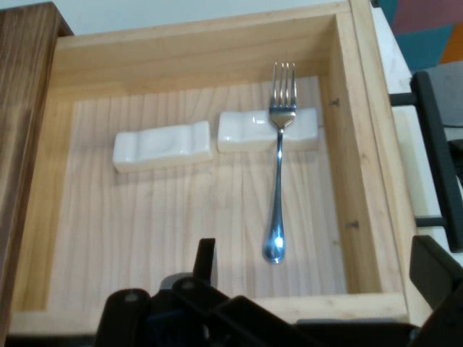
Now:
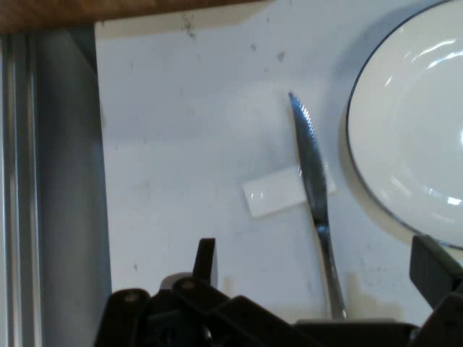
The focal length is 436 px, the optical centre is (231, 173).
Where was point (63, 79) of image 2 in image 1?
out of view
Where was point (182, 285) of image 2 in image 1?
on the gripper
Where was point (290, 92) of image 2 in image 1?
out of view
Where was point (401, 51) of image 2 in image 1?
out of view
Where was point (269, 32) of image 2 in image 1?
out of view
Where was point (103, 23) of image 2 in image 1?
out of view
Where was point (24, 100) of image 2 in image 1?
out of view
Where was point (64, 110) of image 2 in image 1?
out of view
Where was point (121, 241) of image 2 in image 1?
out of view
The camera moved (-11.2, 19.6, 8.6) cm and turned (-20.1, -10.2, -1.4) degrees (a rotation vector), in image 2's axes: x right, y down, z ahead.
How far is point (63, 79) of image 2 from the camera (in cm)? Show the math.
Same point in image 1: out of view, so can't triangulate
Depth by eye ≈ 46.4 cm
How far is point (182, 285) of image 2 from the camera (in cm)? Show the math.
Same point in image 1: it moves with the camera, so can't triangulate
Depth by eye ≈ 12.7 cm
